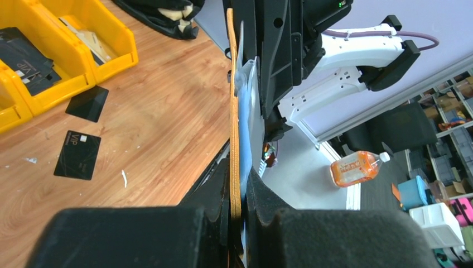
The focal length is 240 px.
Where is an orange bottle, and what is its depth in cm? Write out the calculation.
Location: (355, 170)
Edges: (332, 176), (389, 157)
Apparent size = sqrt((389 - 332)^2 + (176 - 157)^2) = 60 px
Actual size ≈ 20.0 cm
Depth = focal length * actual size / apparent size = 240 * 20.0 / 60 = 80.0 cm
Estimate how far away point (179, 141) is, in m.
0.554
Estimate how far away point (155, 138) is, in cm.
52.0
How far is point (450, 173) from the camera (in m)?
3.857
